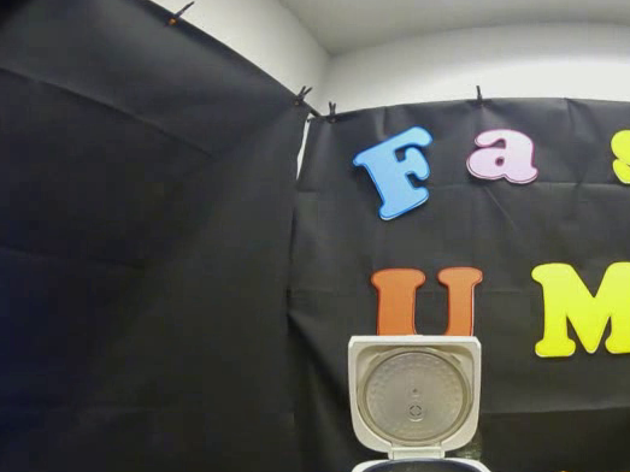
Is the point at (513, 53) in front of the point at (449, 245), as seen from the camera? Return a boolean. False
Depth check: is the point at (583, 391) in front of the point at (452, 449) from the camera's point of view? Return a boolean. False
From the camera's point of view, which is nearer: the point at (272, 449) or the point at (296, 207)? The point at (272, 449)
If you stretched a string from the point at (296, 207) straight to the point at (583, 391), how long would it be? About 40.3 in
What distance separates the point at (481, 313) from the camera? About 35.6 in
